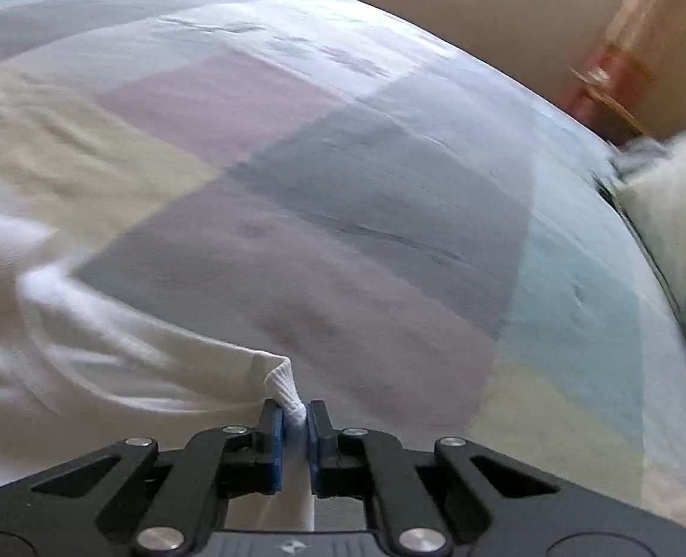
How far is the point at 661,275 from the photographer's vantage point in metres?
0.52

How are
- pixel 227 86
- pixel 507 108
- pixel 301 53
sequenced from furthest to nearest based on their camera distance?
1. pixel 507 108
2. pixel 301 53
3. pixel 227 86

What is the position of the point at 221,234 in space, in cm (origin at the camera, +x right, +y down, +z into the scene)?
(-8.2, -3.0, 29.2)

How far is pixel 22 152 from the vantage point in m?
0.28

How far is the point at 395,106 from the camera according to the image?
55.1 centimetres

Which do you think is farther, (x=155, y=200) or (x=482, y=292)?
(x=482, y=292)

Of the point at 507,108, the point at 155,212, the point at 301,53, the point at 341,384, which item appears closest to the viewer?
the point at 341,384

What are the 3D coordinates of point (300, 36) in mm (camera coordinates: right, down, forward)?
(-59, -399, 649)

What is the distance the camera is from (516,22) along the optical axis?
1754 millimetres

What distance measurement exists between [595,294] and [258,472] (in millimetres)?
441

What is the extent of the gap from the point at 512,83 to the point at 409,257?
0.89 m

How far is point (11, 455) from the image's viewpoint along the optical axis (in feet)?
0.42

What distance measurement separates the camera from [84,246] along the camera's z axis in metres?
0.25

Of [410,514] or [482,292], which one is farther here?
[482,292]

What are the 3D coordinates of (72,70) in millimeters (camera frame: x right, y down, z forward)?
(-293, -240, 388)

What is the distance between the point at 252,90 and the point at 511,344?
0.37m

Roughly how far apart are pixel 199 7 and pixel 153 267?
24.53 inches

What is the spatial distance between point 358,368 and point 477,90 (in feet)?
2.32

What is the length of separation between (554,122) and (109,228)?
922mm

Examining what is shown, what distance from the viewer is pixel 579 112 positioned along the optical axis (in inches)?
62.13

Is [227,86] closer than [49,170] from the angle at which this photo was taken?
No

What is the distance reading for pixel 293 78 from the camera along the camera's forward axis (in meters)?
0.51

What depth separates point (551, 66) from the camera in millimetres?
1779
